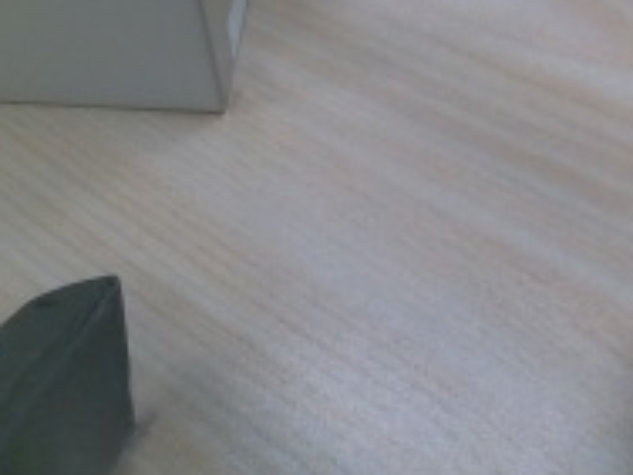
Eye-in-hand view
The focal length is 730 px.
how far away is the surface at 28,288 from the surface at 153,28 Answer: 1.7 inches
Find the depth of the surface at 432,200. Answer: 4.8 inches
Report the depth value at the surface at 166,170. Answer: 5.0 inches
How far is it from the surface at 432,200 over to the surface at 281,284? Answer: 1.1 inches
